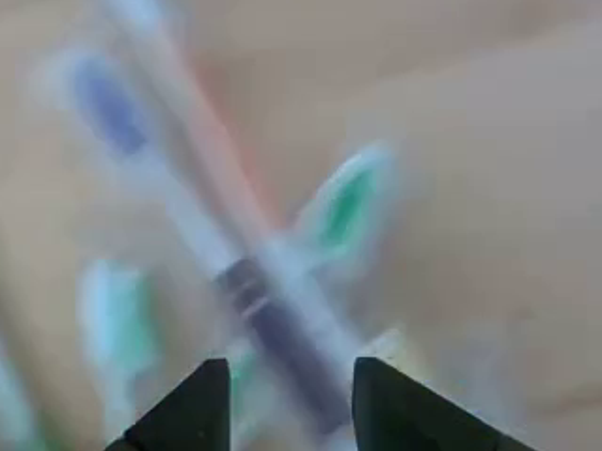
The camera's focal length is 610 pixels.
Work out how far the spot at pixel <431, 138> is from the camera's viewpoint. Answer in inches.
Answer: 6.2 in.
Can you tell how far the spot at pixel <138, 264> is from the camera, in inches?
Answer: 6.6 in.
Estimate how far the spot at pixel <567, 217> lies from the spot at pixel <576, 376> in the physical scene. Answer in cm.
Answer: 4.0 cm.
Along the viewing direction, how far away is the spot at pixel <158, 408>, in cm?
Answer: 8.0 cm.
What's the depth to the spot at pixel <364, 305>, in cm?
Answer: 16.1 cm.
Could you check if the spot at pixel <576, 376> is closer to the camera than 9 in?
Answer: Yes.
